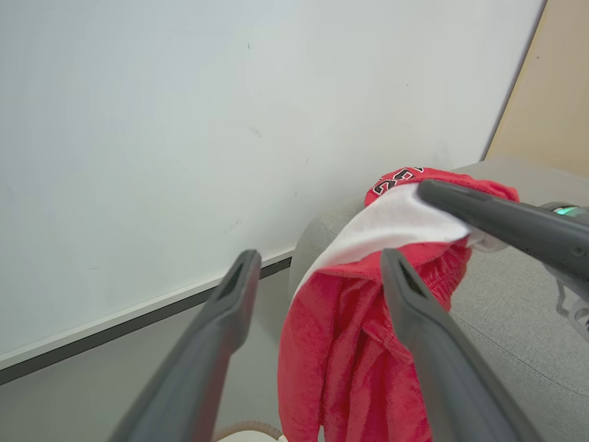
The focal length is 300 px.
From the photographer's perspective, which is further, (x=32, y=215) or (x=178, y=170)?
(x=178, y=170)

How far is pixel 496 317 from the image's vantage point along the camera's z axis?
378 millimetres

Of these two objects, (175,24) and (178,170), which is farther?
(178,170)

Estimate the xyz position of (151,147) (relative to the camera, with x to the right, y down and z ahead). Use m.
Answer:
(-0.258, -0.132, 0.560)

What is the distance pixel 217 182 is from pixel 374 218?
56.9cm

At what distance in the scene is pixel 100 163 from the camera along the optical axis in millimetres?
521

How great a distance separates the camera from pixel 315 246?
1.876ft

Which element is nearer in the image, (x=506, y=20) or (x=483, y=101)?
(x=506, y=20)

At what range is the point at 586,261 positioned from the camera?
0.12 metres

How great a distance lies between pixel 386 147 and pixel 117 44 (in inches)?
30.98

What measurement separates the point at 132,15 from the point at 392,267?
1.843 feet

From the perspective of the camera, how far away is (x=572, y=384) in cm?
31.1

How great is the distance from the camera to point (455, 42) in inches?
38.87

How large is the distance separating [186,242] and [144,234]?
3.72 inches

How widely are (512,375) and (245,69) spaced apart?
0.66 meters

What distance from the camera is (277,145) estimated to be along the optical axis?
72.6cm

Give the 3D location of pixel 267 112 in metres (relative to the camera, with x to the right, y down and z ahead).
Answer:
(-0.057, -0.238, 0.674)

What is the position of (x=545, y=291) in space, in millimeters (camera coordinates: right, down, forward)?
(365, 103, 400)

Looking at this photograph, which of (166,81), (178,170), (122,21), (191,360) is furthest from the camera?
(178,170)

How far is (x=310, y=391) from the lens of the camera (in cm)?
17.3

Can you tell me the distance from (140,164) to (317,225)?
0.34 metres

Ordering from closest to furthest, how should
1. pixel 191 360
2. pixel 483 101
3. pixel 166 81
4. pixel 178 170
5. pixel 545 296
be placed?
pixel 191 360 → pixel 545 296 → pixel 166 81 → pixel 178 170 → pixel 483 101

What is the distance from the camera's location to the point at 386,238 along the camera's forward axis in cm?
14.2
